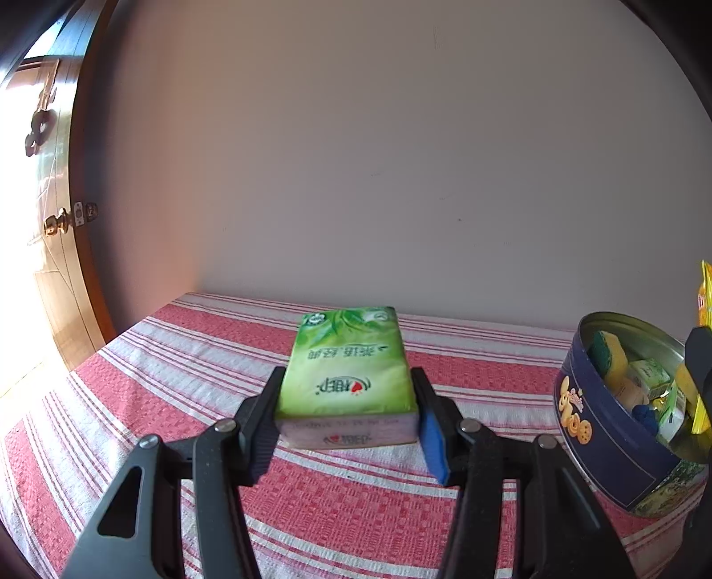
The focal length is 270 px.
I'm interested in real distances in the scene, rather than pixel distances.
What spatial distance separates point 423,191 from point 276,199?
20.7cm

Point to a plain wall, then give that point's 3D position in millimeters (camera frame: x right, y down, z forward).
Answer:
(378, 156), at (36, -192, 312)

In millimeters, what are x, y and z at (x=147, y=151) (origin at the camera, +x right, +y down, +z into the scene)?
(-413, -312, 370)

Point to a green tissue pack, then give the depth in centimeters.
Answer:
[349,374], 10.2 centimeters

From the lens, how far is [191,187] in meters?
0.386

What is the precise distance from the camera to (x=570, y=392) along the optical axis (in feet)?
0.564

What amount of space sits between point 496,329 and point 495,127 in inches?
10.69

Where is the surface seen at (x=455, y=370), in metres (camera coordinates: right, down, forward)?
(0.108, 0.067, 0.262)

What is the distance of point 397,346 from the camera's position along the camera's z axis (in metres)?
0.114

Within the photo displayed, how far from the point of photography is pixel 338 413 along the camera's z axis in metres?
0.088

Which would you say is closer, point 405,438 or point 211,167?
point 405,438

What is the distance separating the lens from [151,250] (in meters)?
0.461

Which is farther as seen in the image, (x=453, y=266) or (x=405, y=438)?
(x=453, y=266)

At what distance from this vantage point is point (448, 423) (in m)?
0.078

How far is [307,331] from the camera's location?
0.413 ft

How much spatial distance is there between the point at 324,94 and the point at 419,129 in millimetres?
139

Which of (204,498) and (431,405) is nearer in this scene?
(204,498)

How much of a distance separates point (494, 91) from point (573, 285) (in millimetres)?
296

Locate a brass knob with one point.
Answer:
(58, 222)

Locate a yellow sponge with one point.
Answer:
(612, 356)

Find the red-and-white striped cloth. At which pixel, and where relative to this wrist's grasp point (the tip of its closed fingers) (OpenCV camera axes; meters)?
(177, 356), offset (-0.205, 0.025, 0.142)

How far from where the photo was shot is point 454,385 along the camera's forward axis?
242 millimetres

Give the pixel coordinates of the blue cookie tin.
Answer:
(605,437)
